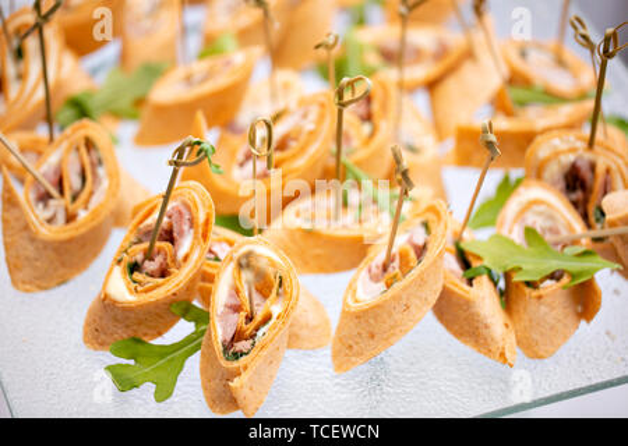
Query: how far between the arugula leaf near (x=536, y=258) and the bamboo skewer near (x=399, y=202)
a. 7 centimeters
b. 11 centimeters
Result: a. 7 centimeters
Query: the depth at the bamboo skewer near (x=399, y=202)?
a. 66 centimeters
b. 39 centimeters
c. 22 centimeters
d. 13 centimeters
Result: b. 39 centimeters
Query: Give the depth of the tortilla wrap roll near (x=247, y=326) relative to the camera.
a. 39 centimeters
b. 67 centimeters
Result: a. 39 centimeters
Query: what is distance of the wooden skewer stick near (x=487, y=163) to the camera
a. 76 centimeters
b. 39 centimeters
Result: b. 39 centimeters
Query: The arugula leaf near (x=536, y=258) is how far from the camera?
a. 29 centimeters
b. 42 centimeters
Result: b. 42 centimeters
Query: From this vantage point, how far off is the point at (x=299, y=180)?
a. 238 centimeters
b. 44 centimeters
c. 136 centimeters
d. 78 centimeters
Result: b. 44 centimeters
